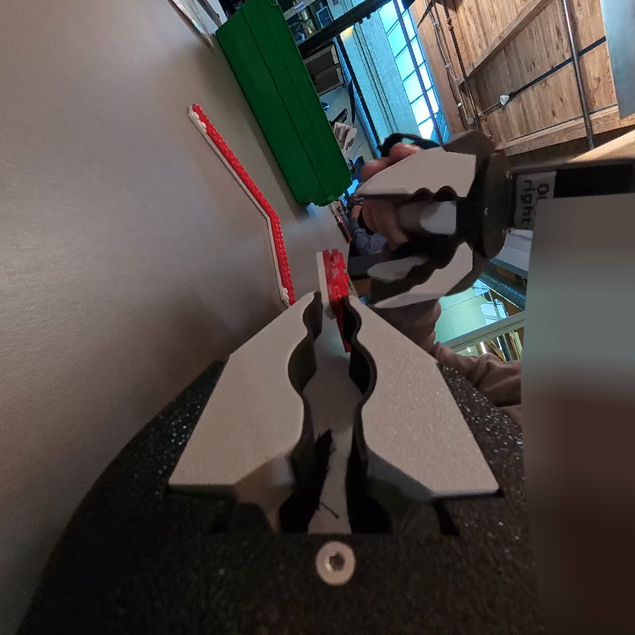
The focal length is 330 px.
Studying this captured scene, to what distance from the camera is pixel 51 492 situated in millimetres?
80

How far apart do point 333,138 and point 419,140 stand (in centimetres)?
34.1

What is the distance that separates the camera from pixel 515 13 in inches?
158.93

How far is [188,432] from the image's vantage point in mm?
74

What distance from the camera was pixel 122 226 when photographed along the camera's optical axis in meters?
0.14

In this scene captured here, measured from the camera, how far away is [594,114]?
328.4 centimetres

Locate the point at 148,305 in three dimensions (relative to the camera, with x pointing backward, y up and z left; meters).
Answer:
(-0.138, 0.004, 0.067)

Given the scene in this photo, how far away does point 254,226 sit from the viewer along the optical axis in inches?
12.26

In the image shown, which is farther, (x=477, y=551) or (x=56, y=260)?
(x=56, y=260)

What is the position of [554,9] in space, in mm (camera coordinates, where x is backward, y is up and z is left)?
(-3430, 3122, -2429)

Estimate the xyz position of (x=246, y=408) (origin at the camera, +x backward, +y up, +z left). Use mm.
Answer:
(-80, -22, 17)

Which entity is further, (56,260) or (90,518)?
(56,260)

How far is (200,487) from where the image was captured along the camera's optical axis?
63 mm

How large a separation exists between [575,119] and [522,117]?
1.17 metres

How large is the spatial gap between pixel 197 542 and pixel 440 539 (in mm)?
38

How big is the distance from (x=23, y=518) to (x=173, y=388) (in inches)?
2.37

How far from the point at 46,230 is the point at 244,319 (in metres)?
0.11

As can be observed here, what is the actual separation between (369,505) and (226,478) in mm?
197

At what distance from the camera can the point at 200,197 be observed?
22.9 centimetres

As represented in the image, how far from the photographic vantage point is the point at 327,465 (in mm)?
233
